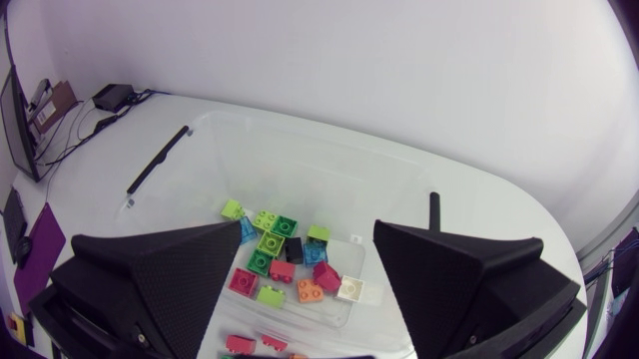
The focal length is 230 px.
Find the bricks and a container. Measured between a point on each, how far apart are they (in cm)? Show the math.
Bricks: at (280, 265), depth ~ 28.0 cm
Container: at (299, 150), depth ~ 25.2 cm
Gap across the image ~ 15.2 cm
Depth gap = 28.0 - 25.2 = 2.8 cm
Distance = sqrt(gap across the image**2 + depth gap**2) = sqrt(15.2**2 + 2.8**2) = 15.5 cm
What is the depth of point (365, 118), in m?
0.507
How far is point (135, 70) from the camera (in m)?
0.622
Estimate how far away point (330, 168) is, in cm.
25.3
